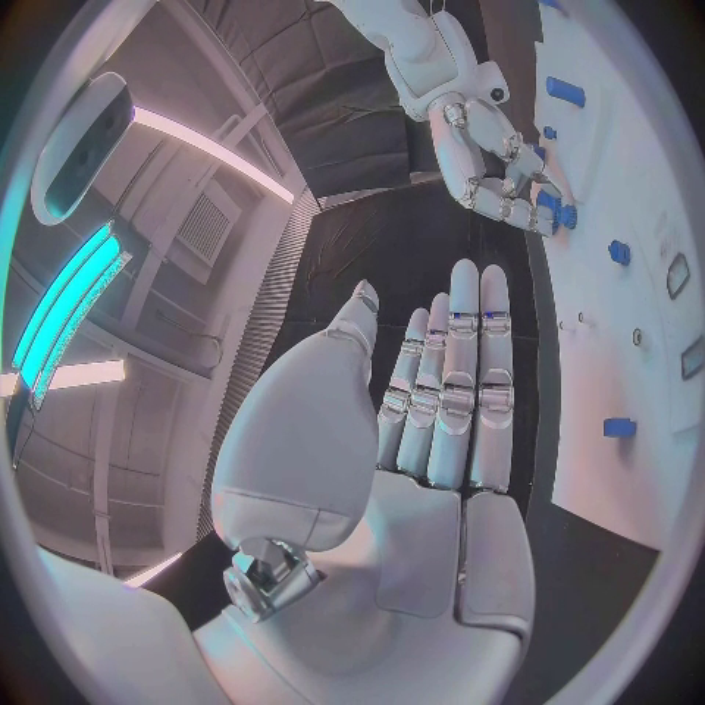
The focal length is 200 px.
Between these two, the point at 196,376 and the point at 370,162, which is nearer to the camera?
the point at 370,162

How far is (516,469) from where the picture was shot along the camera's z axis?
46.0cm

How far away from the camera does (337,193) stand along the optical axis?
3.935ft

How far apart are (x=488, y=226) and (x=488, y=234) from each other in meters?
0.034

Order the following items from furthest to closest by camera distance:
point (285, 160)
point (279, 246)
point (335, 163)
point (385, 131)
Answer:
point (285, 160)
point (279, 246)
point (335, 163)
point (385, 131)

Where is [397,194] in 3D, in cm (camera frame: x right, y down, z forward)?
(23.7, -75.4, 102.2)

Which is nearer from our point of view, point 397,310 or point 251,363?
point 397,310

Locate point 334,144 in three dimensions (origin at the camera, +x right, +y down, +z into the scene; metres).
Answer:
(-0.134, -0.986, 0.924)

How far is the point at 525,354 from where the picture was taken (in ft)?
1.758

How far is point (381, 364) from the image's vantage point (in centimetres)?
77.3

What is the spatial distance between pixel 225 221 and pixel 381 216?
177.9 centimetres

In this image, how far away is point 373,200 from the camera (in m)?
1.105

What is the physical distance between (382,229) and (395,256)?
0.195m

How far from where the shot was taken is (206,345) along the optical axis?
154.2 cm

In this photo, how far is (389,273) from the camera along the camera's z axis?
88.8 centimetres

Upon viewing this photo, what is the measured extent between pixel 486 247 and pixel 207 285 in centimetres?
229.6

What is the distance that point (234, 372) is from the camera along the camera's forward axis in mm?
1359

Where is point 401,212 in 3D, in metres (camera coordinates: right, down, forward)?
(0.241, -0.614, 0.960)

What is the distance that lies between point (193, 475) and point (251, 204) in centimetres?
237.8

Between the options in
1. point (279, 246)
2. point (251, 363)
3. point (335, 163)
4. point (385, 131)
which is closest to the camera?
point (385, 131)

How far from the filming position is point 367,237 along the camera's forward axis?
1033 millimetres

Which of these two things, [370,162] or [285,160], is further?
[285,160]

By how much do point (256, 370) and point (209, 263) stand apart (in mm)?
1256
